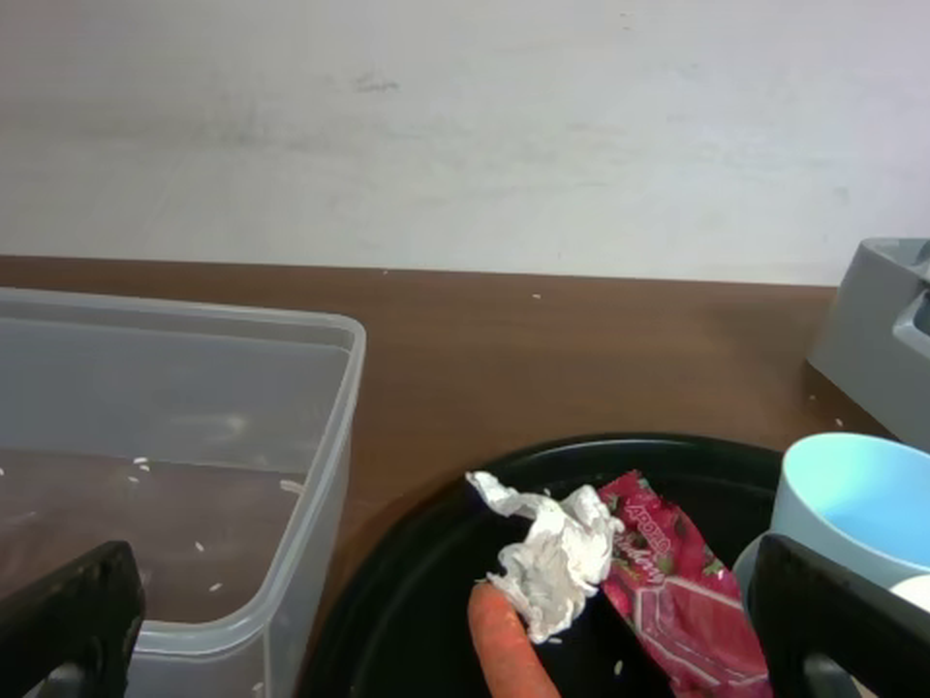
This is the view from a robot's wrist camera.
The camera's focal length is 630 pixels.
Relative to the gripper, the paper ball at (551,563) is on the right.
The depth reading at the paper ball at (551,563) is 0.286m.
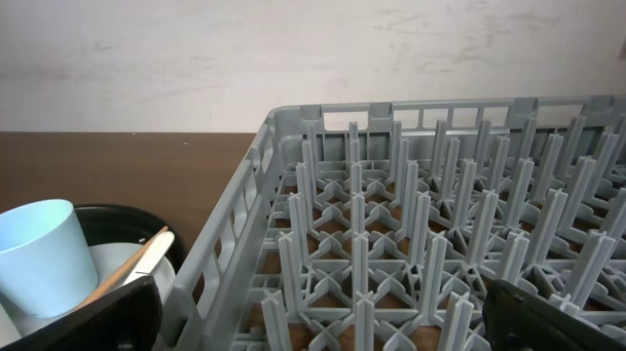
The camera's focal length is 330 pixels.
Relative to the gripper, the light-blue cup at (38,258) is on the left.
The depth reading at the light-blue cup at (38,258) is 0.259m.
